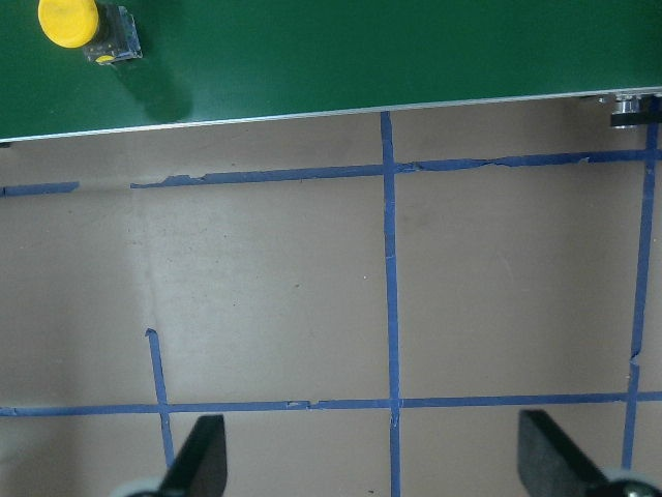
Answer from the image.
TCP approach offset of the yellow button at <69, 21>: 19cm
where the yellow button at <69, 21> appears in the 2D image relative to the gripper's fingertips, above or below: Above
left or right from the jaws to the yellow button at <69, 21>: Left
